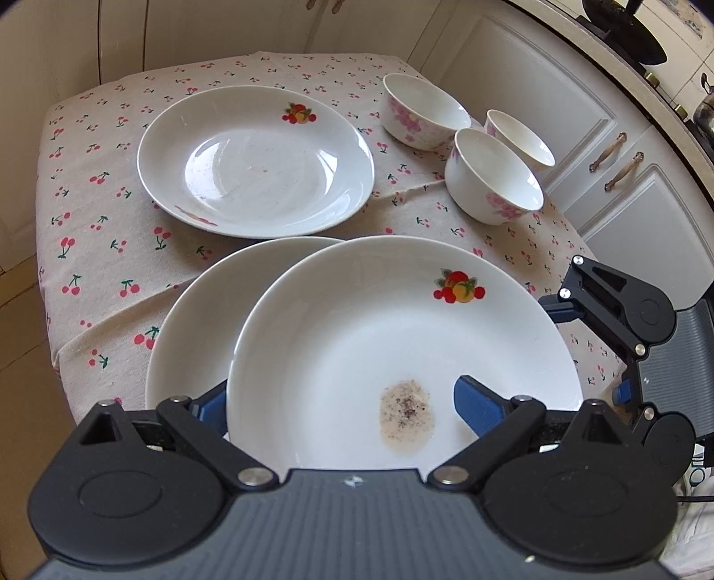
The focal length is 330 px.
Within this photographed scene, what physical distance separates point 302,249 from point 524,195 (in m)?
0.254

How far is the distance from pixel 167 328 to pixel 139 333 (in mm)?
43

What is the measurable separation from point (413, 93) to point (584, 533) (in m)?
0.419

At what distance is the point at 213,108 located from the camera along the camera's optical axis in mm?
237

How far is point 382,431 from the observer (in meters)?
0.148

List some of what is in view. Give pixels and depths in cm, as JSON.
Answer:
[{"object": "bowls", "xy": [493, 176], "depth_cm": 32.5}, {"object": "held plate", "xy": [393, 338], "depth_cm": 17.3}]

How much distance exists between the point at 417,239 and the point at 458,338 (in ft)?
0.197

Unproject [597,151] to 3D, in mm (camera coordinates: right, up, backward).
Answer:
(579, 354, -572)

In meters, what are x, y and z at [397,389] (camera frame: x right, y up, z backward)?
(0.022, -0.045, -0.162)

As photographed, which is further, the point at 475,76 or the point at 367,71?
the point at 475,76

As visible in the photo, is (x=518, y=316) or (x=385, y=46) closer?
(x=518, y=316)

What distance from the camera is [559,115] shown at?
1.974 feet

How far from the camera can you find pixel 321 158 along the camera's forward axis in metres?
0.272

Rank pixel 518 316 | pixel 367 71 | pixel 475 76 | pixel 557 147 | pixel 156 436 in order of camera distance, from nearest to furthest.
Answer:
pixel 156 436 < pixel 518 316 < pixel 367 71 < pixel 557 147 < pixel 475 76

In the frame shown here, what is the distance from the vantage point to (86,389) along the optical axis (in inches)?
5.40

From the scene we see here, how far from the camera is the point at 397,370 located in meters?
0.166

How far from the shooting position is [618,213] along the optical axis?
0.592 meters

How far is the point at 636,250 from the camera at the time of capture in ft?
1.916
